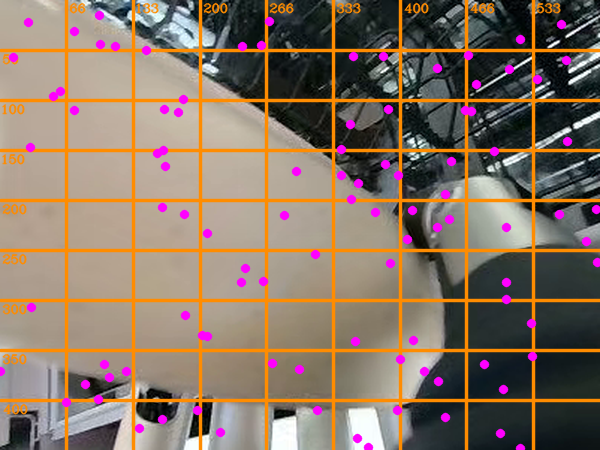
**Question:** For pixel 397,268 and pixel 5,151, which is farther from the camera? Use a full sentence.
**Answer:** From the camera's viewpoint, the farther of pixel 397,268 and pixel 5,151 is pixel 397,268.

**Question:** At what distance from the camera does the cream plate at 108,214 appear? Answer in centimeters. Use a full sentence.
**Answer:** The cream plate at 108,214 is at a depth of 6.2 cm.

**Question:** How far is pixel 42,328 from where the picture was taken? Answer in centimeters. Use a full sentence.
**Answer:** Pixel 42,328 sits 6.4 cm from the camera.

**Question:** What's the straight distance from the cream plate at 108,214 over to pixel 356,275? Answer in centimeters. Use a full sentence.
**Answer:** The cream plate at 108,214 and pixel 356,275 sit about 4.2 cm from each other.

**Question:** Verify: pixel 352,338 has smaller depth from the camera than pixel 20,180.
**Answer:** No.

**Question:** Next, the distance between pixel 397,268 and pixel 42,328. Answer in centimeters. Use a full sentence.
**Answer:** The direct distance between pixel 397,268 and pixel 42,328 works out to 6.0 cm.

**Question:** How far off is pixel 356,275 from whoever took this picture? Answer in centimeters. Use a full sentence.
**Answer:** Along the camera's viewing axis, pixel 356,275 is 8.1 cm out.

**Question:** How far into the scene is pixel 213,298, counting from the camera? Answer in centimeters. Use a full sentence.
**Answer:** The camera is separated from pixel 213,298 by 7.1 cm.

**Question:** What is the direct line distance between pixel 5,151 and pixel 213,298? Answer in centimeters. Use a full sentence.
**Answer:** A straight line from pixel 5,151 to pixel 213,298 would be 3.4 cm long.

